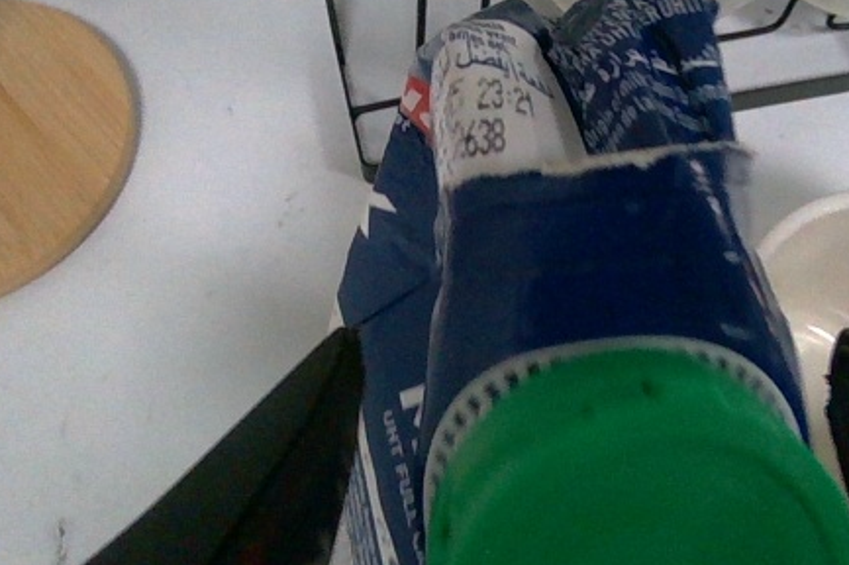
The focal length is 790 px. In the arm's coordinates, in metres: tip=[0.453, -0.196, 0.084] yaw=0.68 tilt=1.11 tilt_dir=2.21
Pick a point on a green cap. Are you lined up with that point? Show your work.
Green cap: at (648, 501)
Where the gripper would land, going straight down: (578, 335)
Gap right in the image ≈ -0.003 m
Gap up in the image ≈ -0.028 m
Image right, in the arm's axes = (cos(yaw), sin(yaw)) = (cos(0.68), sin(0.68)) = (0.778, 0.629)
Image up, in the arm's axes = (-sin(yaw), cos(yaw)) = (-0.629, 0.778)
Move = gap right × image right + gap up × image up = -0.003 × (0.778, 0.629) + (-0.028) × (-0.629, 0.778) = (0.015, -0.024) m
Goal = tip + move = (0.453, -0.196) + (0.015, -0.024) = (0.468, -0.220) m
Length of the move = √(0.015² + (-0.024)²) = 0.028 m
Lined up (within 0.02 m)? 0.028 ≥ 0.02, so no
